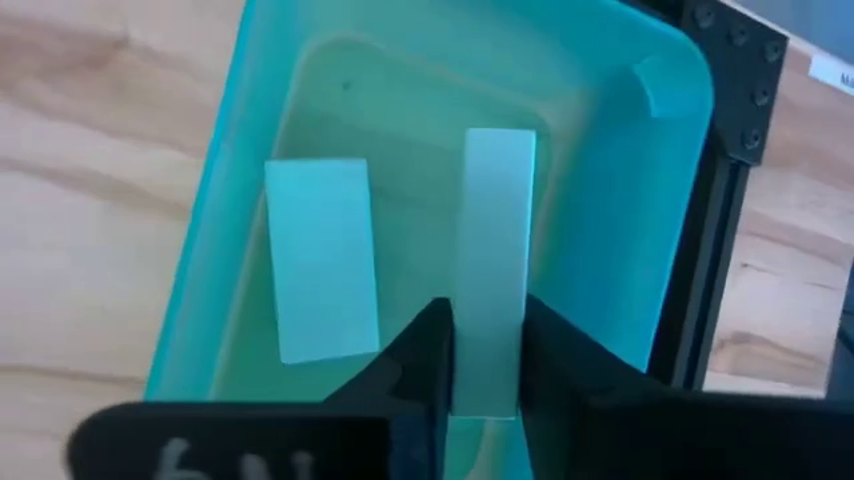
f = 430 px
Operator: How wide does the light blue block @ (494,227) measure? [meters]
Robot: 0.014 meters
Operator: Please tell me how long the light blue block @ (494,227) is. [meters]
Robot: 0.060 meters
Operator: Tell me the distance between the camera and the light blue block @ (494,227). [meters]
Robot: 0.089 meters
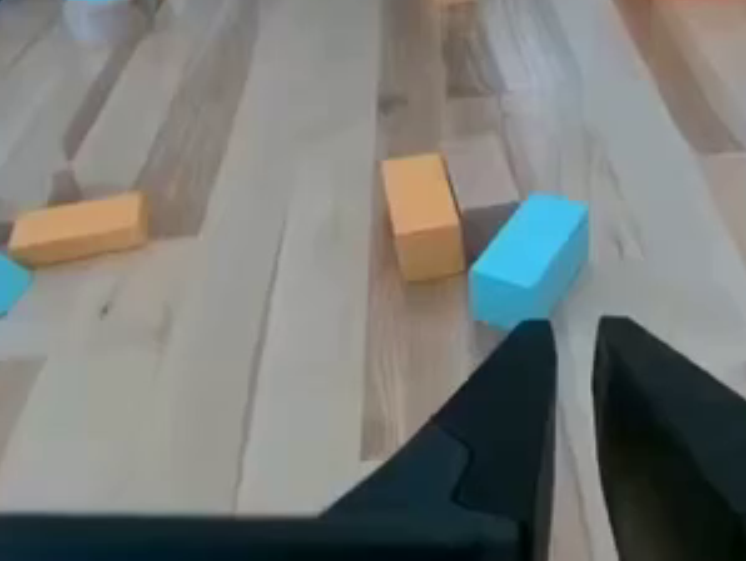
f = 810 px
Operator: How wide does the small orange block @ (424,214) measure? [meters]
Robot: 0.030 meters
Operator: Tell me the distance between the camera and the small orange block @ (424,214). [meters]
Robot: 0.370 meters
